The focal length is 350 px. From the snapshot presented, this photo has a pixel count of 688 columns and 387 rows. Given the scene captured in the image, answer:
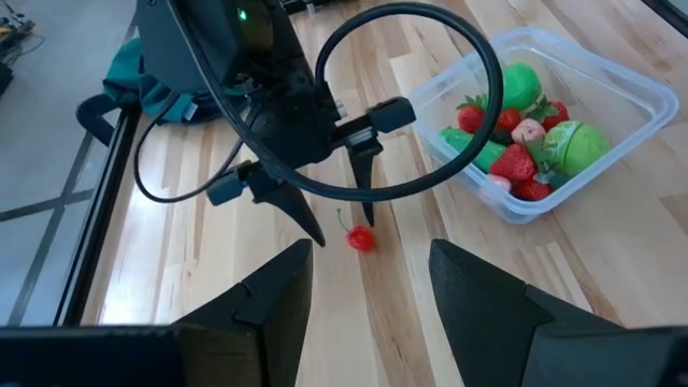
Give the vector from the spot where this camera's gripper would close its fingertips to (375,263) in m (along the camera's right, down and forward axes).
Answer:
(0.017, 0.045, 0.222)

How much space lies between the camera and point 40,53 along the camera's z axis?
2769 millimetres

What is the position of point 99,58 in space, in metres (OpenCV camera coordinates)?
(-1.789, -1.000, 2.489)

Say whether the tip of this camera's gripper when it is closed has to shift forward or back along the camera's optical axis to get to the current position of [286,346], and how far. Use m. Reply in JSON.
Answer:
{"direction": "back", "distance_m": 0.036}

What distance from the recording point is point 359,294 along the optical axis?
32.1 centimetres

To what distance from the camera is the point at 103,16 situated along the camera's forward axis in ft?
9.327

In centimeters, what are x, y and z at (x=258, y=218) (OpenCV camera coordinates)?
(-10.0, 2.5, 39.3)

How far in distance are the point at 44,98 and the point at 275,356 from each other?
10.461 feet

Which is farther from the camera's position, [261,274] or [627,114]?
[627,114]

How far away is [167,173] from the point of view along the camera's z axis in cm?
46.8

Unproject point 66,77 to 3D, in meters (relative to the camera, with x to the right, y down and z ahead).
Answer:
(-2.009, -0.851, 2.463)

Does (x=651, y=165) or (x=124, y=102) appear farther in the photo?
(x=124, y=102)

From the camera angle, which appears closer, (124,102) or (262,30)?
(262,30)

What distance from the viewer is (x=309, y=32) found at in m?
0.558

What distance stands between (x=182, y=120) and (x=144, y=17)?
313 mm

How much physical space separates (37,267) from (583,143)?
212.0 cm

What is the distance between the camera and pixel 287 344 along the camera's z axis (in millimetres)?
75

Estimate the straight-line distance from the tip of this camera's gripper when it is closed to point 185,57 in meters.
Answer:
0.166

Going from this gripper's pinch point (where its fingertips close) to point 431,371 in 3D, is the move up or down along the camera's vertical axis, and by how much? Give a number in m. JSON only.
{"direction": "down", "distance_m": 0.119}

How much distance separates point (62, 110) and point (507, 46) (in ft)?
9.189

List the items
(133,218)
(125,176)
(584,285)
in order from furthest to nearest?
(125,176), (133,218), (584,285)

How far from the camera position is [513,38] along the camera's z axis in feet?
1.161

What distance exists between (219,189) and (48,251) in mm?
1897

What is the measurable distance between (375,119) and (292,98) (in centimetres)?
6.5

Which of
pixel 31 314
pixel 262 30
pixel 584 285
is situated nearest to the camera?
pixel 262 30

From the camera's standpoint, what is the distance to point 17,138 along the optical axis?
2.202 metres

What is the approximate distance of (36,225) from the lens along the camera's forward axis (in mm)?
1744
